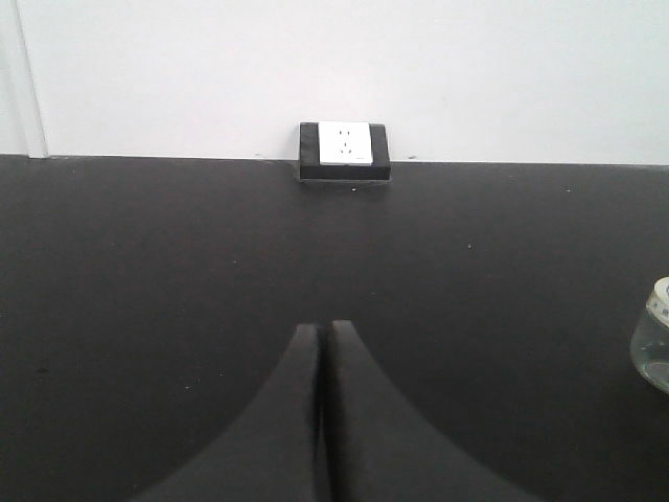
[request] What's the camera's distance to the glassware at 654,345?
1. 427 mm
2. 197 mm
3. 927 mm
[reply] 1
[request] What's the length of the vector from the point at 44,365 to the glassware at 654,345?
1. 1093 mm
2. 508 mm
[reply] 2
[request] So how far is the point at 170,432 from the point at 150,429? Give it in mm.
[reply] 16 mm
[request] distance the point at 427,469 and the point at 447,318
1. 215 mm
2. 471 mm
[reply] 2
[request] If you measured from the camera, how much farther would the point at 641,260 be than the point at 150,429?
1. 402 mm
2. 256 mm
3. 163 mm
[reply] 2
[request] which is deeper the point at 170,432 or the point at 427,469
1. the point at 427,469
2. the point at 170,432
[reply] 2
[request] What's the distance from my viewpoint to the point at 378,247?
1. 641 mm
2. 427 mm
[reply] 1
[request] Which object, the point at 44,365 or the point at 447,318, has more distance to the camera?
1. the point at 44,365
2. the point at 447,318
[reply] 2
